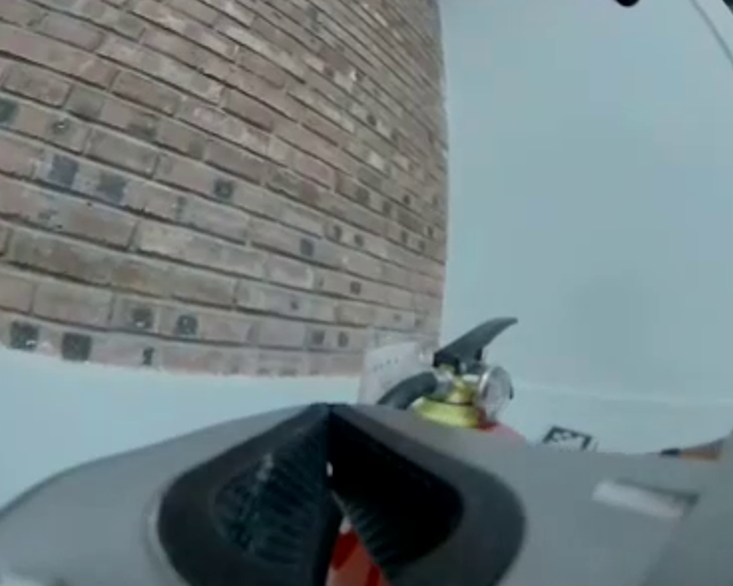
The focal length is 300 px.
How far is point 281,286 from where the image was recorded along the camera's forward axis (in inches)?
21.32

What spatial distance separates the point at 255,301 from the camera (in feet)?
1.648

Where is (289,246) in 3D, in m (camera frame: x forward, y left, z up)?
(0.552, 0.145, 0.089)

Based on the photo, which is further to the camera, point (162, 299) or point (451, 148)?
point (451, 148)

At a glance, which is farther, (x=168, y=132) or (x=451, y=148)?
(x=451, y=148)

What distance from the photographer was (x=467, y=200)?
983mm

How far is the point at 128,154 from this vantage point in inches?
12.78

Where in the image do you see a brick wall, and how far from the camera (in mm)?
(62, 110), 241 mm

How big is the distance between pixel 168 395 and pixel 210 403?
0.229 feet

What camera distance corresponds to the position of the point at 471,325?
3.037ft

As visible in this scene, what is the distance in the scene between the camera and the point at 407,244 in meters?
0.835

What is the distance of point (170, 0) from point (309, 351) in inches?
29.18

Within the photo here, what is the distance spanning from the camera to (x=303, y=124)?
0.562 meters

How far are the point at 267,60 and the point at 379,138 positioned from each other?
0.355m

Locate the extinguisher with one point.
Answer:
[467,385]

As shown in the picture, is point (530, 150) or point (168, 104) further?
point (530, 150)

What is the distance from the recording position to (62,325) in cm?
27.8

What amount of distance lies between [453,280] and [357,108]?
1.961ft

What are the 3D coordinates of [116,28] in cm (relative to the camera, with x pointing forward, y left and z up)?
(26.7, 38.7, 42.3)
